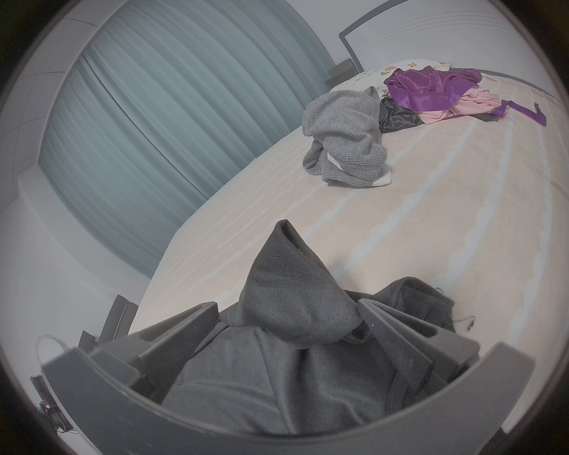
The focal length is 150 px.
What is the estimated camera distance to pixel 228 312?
17.9 centimetres

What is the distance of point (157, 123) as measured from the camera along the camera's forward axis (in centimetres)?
88.8

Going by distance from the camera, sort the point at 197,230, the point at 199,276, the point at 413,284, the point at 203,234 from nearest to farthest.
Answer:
the point at 413,284 < the point at 199,276 < the point at 203,234 < the point at 197,230

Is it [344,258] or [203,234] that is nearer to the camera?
[344,258]

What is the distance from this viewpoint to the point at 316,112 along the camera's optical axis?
24.3 centimetres

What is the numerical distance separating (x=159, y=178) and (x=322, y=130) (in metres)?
1.547

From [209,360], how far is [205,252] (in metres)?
0.293

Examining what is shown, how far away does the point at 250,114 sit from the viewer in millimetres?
1061

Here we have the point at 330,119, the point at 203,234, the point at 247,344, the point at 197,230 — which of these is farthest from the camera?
the point at 197,230

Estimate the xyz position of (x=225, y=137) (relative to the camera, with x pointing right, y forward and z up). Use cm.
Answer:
(-48.7, 111.6, 75.4)

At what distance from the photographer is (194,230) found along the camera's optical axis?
2.257 feet

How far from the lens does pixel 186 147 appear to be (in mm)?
1075

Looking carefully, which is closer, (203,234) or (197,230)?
(203,234)

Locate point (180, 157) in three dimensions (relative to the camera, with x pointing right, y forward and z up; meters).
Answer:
(-0.894, 1.104, 0.606)

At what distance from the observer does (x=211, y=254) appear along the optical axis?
0.360 metres

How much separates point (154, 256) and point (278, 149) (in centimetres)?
197.1

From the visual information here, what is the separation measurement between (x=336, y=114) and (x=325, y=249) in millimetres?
214

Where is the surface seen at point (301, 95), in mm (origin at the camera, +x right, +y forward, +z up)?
(154, 1070, 1144)

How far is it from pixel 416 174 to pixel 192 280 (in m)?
0.479

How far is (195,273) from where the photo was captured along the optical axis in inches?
13.66

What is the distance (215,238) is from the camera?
41.7 centimetres

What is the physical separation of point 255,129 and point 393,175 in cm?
127.5

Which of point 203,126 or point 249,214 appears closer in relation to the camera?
point 249,214
